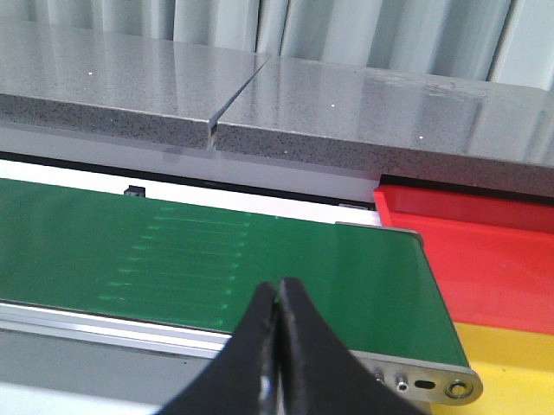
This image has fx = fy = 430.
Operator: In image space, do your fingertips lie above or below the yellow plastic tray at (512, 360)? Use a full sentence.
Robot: The fingertips appear above the yellow plastic tray at (512, 360) in the picture.
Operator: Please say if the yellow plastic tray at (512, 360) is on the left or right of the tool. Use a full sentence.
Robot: Measured against the claw, the yellow plastic tray at (512, 360) lies right.
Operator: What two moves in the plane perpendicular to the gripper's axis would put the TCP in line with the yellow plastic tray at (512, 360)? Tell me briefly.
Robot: You'd move 18.5 centimeters right and 17.1 centimeters down.
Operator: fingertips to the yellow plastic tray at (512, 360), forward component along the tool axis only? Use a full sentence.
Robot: The yellow plastic tray at (512, 360) lies ahead of the gripper tips, along the gripper axis, by 17.8 centimeters.
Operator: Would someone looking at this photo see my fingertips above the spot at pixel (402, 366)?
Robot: Yes.
